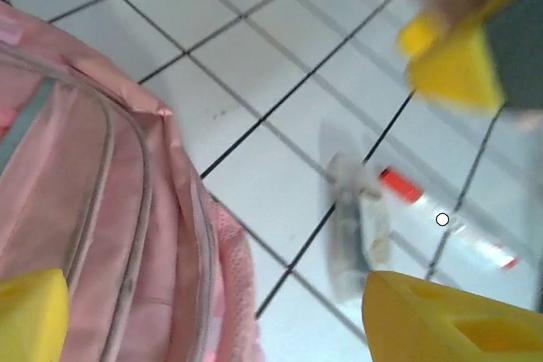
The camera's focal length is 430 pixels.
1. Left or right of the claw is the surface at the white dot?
Right.
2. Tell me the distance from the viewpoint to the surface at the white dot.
40.2 cm.
